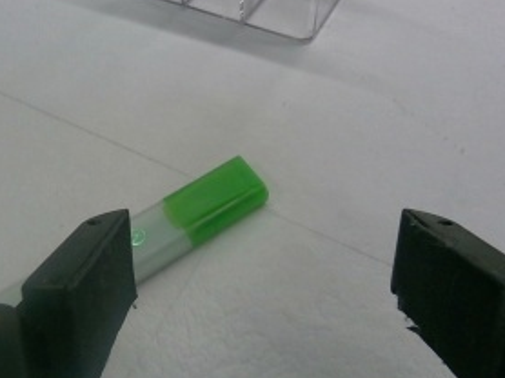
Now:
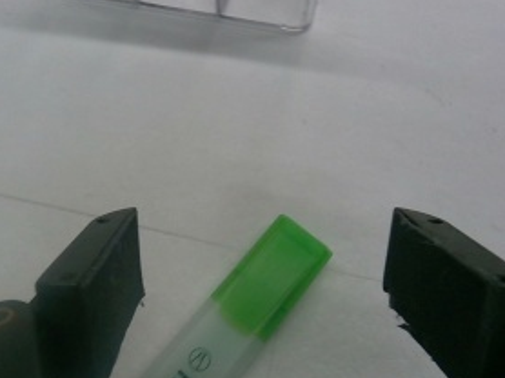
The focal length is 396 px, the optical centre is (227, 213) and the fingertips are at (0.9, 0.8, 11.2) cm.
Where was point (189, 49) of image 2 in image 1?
[213, 42]
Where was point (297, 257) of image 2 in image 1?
[234, 182]
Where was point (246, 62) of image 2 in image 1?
[253, 57]
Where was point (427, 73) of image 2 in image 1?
[399, 88]
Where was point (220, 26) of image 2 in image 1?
[242, 30]
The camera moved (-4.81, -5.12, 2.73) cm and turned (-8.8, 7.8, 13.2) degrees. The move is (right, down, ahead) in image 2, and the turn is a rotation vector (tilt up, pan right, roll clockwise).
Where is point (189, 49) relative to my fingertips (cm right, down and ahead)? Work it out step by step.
In image 1: (213, 42)
Lens distortion: small
Without the rotation = (213, 42) rotated by (8.8, -7.8, -13.2) degrees = (105, -25)
Disparity in x = 105 - 189 = -84 px
Pixels from centre = 105 - 227 = -122 px
Depth = (focal length * move right - pixels from centre * move ahead) / disparity = (396 * (-4.81) - (-122) * 2.73) / (-84) = (-1904.76 - (-333.06)) / (-84) = -1571.7 / (-84) = 18.7 cm
Right of the camera = (x - centre x) * depth / focal length = (189 - 227) * 18.7 / 396 = -1.8 cm
Down from the camera = (y - centre y) * depth / focal length = (49 - 213) * 18.7 / 396 = -7.7 cm
Offset = (right, down, depth) - fingertips = (-1.8, -7.7, 18.7) - (0.9, 0.8, 11.2) = (-2.7, -8.5, 7.5) cm
Between the fingers? no
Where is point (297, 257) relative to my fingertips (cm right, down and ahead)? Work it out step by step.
In image 1: (234, 182)
Lens distortion: small
Without the rotation = (234, 182) rotated by (8.8, -7.8, -13.2) degrees = (165, 125)
Disparity in x = 165 - 297 = -132 px
Pixels from centre = 165 - 227 = -62 px
Depth = (focal length * move right - pixels from centre * move ahead) / disparity = (396 * (-4.81) - (-62) * 2.73) / (-132) = (-1904.76 - (-169.26)) / (-132) = -1735.5 / (-132) = 13.1 cm
Right of the camera = (x - centre x) * depth / focal length = (297 - 227) * 13.1 / 396 = 2.3 cm
Down from the camera = (y - centre y) * depth / focal length = (257 - 213) * 13.1 / 396 = 1.5 cm
Offset = (right, down, depth) - fingertips = (2.3, 1.5, 13.1) - (0.9, 0.8, 11.2) = (1.4, 0.7, 1.9) cm
Between the fingers? no
